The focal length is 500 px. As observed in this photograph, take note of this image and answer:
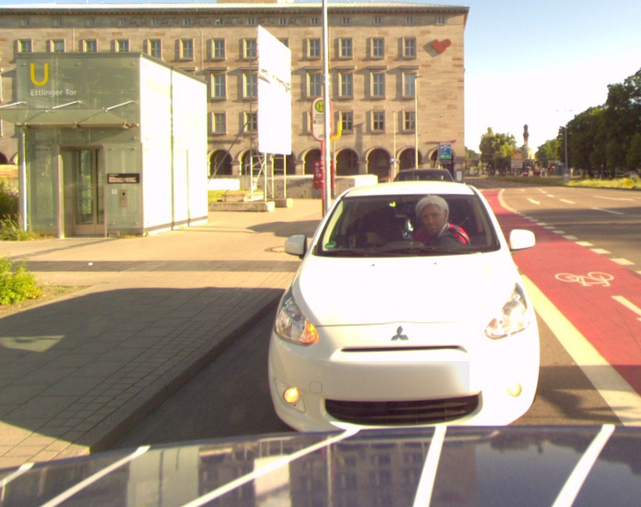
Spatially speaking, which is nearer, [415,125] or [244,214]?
[244,214]

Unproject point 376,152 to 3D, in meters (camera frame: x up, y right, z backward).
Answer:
(12.07, 6.94, -58.39)

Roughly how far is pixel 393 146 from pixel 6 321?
5073 cm

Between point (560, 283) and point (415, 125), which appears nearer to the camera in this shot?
point (560, 283)

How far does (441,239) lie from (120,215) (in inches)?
397

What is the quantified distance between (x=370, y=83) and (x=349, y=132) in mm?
5950

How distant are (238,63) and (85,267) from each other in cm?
5204

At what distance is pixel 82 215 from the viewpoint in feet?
45.0

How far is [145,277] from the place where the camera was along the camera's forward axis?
8.62 metres

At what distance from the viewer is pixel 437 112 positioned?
173ft

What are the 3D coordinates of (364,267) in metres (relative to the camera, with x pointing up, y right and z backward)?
(-0.13, 0.47, -4.86)

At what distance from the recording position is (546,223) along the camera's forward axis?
14.1 metres

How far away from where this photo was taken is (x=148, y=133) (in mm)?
12645

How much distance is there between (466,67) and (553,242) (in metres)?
47.0

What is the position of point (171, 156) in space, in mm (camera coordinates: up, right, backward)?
(2588, -3616, -13826)

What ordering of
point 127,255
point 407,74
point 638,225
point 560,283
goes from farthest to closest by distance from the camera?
1. point 407,74
2. point 638,225
3. point 127,255
4. point 560,283

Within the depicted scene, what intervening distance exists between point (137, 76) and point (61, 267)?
482 cm

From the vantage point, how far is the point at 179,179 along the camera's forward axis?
1438 cm

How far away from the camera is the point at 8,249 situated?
41.1 ft

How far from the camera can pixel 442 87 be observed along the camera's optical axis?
52116 mm

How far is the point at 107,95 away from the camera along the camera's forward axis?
40.6 feet

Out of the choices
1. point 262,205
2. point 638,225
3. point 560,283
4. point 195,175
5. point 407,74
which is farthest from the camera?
point 407,74

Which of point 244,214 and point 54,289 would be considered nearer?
point 54,289
